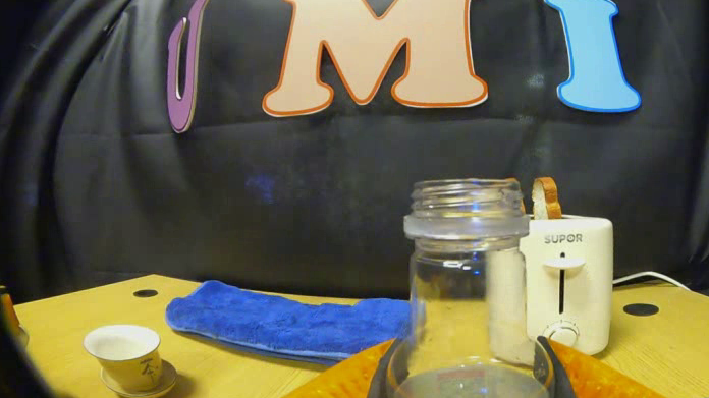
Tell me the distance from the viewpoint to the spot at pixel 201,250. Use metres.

0.629m.

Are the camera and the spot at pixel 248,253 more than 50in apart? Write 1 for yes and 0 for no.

0

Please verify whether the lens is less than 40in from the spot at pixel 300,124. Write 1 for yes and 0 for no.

1

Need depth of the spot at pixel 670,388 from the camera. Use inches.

5.5in.

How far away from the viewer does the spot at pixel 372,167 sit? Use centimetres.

54.5cm.

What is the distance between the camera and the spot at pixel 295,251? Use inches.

23.4in.

